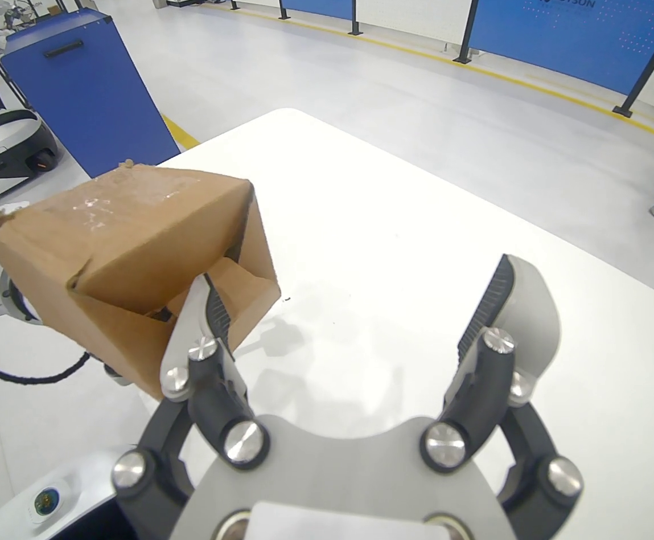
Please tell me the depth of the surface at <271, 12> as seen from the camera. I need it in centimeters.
Somewhere near 414.3 cm.
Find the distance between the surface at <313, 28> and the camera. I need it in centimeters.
Depth: 356.0 cm.
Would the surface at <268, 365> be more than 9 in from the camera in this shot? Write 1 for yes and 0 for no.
1
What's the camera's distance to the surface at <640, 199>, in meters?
1.357 m from the camera.
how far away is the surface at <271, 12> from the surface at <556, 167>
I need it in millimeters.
Around 4992 mm, point to point.
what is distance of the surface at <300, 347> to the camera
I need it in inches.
14.3 in or so.
